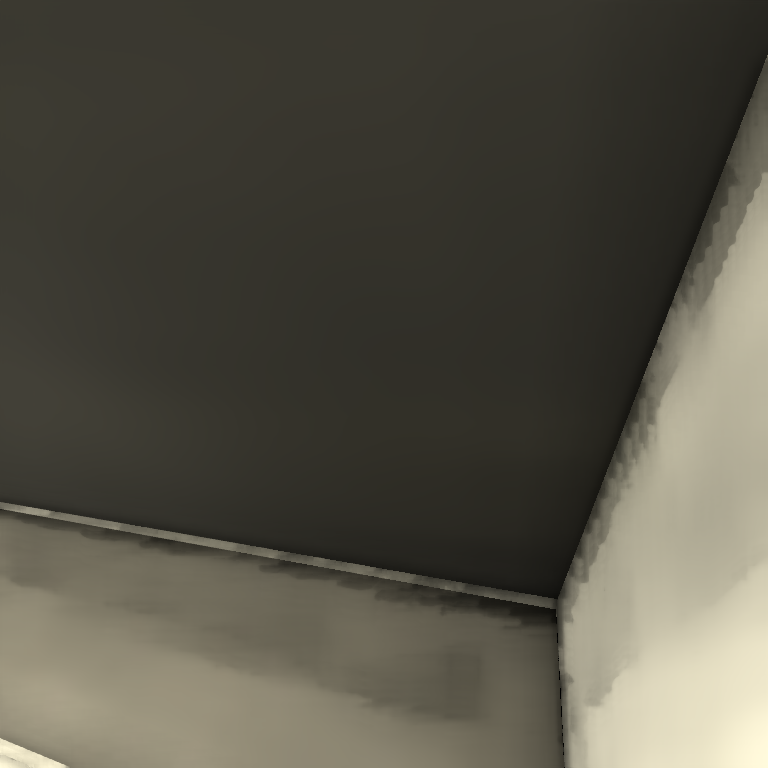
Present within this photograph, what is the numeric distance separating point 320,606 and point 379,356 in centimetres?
30.7

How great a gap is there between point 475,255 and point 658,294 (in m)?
0.06

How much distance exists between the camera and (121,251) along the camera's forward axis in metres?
0.17

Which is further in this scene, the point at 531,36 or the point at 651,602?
the point at 651,602

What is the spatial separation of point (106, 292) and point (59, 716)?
0.41 m

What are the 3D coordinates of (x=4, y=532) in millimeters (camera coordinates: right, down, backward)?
(-482, 189, -512)

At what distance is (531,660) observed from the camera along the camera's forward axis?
32.5 centimetres

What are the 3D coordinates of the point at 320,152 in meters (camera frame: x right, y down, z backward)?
(-0.019, -0.070, -0.123)

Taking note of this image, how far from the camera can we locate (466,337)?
0.16 m

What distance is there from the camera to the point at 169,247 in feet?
0.53

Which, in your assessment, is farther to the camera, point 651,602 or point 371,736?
point 371,736

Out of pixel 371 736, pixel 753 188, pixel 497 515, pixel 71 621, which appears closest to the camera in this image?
pixel 753 188

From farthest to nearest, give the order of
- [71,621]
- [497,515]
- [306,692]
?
[71,621] > [306,692] > [497,515]

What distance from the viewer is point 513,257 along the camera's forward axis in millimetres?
133

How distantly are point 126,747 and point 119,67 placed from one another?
0.47m

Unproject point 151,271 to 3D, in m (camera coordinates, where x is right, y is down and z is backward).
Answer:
(-0.100, -0.049, -0.174)

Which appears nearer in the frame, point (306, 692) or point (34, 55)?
point (34, 55)

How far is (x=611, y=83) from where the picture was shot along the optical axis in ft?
0.32

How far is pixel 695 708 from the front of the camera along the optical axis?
0.11 metres

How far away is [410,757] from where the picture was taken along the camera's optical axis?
0.30 m

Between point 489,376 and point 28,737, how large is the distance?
50.3cm

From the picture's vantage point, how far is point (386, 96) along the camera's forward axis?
0.11m

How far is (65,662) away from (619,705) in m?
0.48
